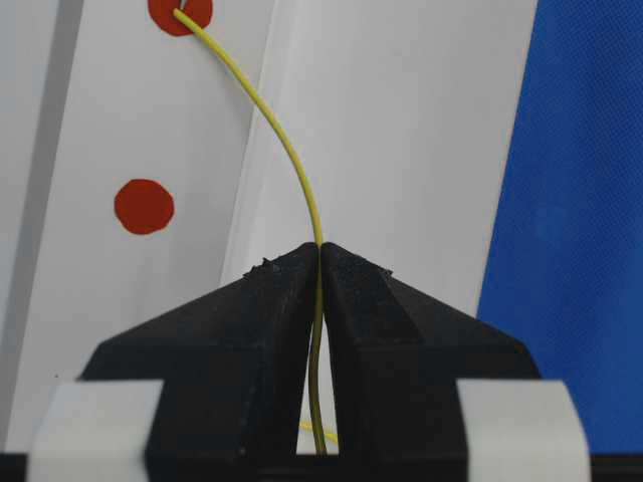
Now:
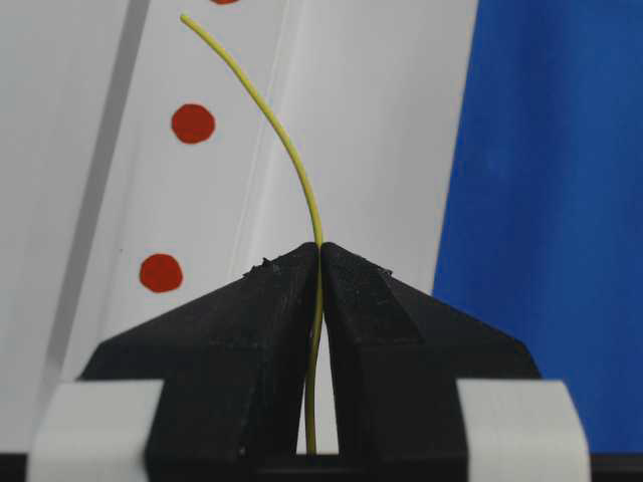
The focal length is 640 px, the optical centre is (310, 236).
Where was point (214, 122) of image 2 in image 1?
[172, 203]
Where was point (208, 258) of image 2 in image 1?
hidden
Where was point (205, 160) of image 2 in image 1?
[163, 254]
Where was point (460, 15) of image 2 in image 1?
[515, 19]
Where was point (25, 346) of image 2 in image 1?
out of view
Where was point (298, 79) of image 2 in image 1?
[292, 120]
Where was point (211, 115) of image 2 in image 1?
[169, 193]
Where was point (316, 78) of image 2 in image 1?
[316, 118]
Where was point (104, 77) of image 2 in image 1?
[25, 130]
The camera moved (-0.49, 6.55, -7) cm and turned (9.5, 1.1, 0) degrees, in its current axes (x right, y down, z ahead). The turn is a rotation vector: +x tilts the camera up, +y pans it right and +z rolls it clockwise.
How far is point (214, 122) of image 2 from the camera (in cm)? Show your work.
In image 1: (172, 203)
Lens distortion: small
Corrected for the turn = (172, 203) rotated by (-9.5, -1.1, 0) degrees = (158, 310)
Disparity in y = 310 − 122 = 188 px
Pixels from centre = 310 − 236 = 74 px
Depth = (focal length × move down − pixels from centre × move ahead) ÷ disparity = (640 × 6.55 − 74 × (-7)) ÷ 188 = (4192 − (-518)) ÷ 188 = 4710 ÷ 188 = 25.1 cm
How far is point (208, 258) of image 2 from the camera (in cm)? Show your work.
In image 1: hidden, so can't triangulate
Estimated depth ≈ 24.8 cm
